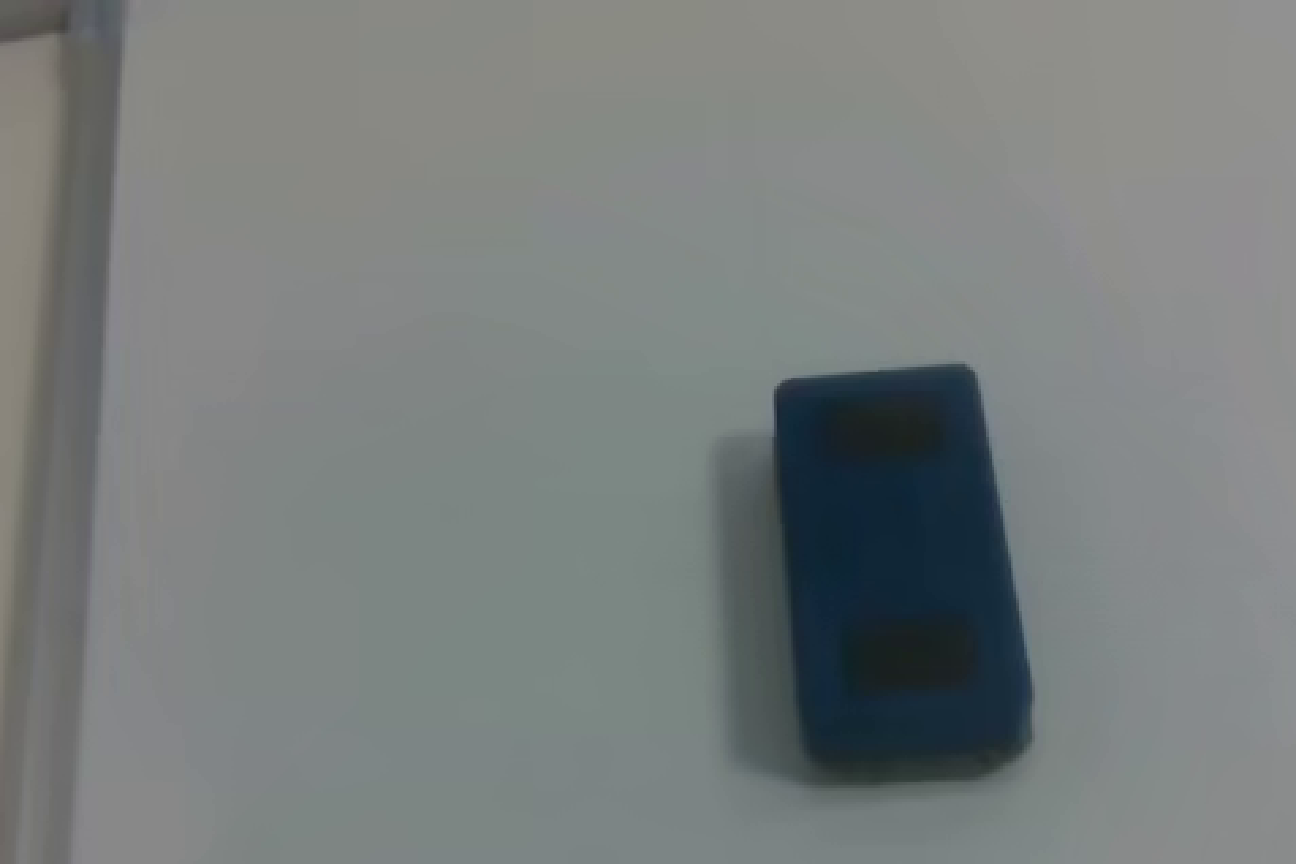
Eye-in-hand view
i need the depth for the whiteboard eraser near <897, 569> -> Approx. 40.3 centimetres
What does the whiteboard eraser near <897, 569> measure across? -> Approx. 5.5 centimetres
What's the physical length of the whiteboard eraser near <897, 569>? -> Approx. 10.9 centimetres
